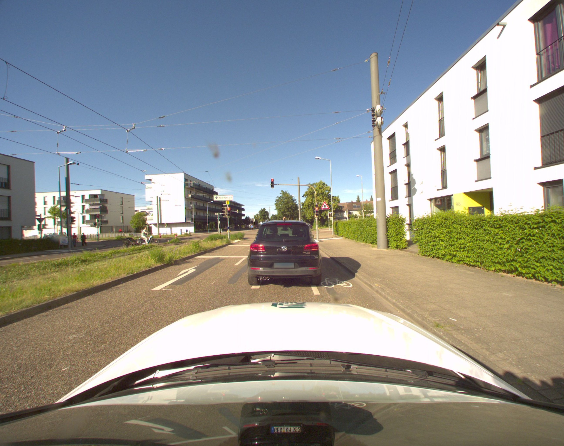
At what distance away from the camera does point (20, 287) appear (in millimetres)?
5205

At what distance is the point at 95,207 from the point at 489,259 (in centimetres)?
7943

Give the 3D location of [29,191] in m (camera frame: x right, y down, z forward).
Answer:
(-26.29, -3.02, 21.68)

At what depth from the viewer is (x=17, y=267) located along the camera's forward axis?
31.0 feet

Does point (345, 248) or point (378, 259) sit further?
point (345, 248)

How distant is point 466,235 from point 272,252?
5.78m

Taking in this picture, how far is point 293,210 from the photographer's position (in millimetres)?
69154

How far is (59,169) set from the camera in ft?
71.1

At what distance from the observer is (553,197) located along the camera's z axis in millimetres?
7177

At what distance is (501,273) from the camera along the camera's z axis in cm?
534

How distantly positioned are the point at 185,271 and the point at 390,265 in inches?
264

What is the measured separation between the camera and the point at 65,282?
18.4 feet

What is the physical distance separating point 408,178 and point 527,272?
462 inches

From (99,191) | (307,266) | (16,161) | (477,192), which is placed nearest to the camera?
(307,266)

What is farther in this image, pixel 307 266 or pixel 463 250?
pixel 463 250

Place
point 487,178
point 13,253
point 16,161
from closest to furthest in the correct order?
point 487,178
point 13,253
point 16,161

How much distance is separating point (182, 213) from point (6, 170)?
36.7 metres

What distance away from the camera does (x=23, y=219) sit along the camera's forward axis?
21.1 meters

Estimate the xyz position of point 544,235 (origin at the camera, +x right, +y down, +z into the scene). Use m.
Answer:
(5.26, 0.28, 4.29)

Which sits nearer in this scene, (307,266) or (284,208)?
(307,266)

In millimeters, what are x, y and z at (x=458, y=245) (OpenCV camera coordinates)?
(5278, 722, 6448)

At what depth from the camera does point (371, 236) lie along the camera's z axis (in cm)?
1292

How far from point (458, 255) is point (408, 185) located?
31.9 feet
